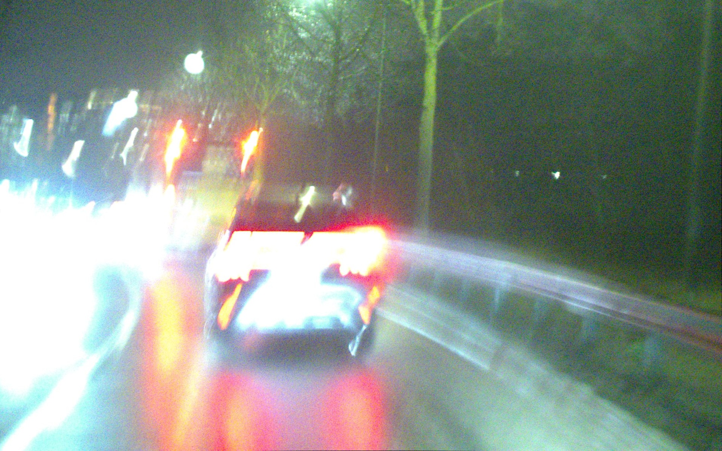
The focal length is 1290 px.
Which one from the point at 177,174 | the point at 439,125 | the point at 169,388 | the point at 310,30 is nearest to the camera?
the point at 169,388

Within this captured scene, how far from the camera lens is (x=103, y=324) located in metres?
15.7

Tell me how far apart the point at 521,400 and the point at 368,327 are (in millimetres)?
2903

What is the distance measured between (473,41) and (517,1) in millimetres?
1153

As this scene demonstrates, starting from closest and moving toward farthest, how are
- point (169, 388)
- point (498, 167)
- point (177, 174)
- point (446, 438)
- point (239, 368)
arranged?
point (446, 438) < point (169, 388) < point (239, 368) < point (177, 174) < point (498, 167)

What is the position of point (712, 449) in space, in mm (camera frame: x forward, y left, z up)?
(7464, -2050, -1314)

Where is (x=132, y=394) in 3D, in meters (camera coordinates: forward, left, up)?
(10.09, 1.77, -1.35)

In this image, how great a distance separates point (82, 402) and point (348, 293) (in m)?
3.46

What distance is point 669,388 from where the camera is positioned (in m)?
9.91

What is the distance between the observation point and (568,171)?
46350 mm

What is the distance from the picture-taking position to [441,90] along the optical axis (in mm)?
25095

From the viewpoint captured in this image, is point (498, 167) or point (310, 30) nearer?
point (310, 30)

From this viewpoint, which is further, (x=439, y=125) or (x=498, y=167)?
(x=498, y=167)

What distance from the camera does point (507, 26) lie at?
23.9 metres

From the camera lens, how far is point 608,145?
126 ft

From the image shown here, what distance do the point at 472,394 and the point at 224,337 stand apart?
3034mm

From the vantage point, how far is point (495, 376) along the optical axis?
445 inches

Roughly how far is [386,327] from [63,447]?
16.0ft

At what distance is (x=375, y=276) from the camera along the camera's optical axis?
12.4 meters

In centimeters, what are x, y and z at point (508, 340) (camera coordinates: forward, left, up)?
(1323, -154, -122)

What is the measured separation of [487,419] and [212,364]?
3.86m

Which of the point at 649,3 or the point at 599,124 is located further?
the point at 649,3

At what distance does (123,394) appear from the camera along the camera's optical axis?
10185 mm
